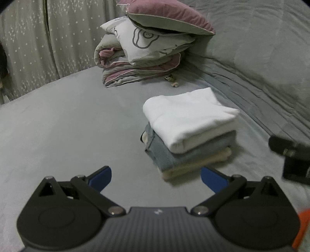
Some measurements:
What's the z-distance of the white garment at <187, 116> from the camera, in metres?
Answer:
0.308
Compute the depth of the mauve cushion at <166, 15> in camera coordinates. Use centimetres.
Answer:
43.0
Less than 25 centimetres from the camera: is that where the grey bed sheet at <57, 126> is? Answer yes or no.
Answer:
No
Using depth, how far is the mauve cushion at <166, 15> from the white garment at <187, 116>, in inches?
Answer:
18.0
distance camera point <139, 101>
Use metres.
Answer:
0.594
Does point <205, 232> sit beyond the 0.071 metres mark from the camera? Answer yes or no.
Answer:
No
